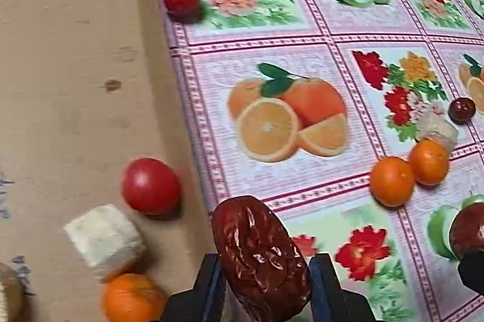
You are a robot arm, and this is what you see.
> If one arm comes in from the left edge of the photo and another from the right, which arm is farther from the tomato at (150, 189), left or right?
Right
> Which thirds line would the tomato at (150, 189) have to cross the centre of the frame to reach: right or left?
Right
> Of the statements the wrinkled red date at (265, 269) is nearer or the tomato at (150, 189) is nearer, regarding closeness to the lens, which one holds?
The wrinkled red date is nearer
